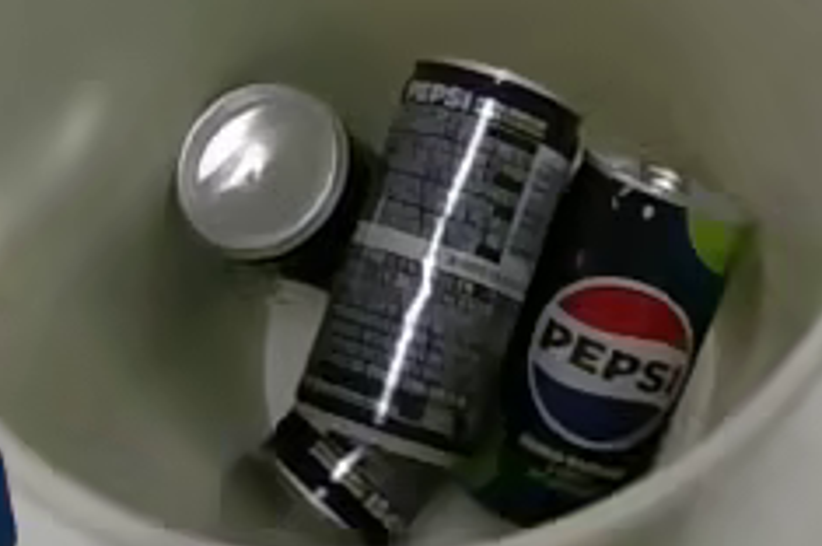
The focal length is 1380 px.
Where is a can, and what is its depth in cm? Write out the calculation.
Position in the image: (274, 169)
Endpoints: (244, 262), (300, 88)
Span in the image = sqrt((300 - 244)^2 + (262 - 88)^2) = 183 px
Real span ≈ 5.1 cm
Depth = focal length * real span / span in the image = 1380 * 5.1 / 183 = 38.5 cm
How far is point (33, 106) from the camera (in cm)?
32.1
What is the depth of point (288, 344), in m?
0.443
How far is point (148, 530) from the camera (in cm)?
21.7
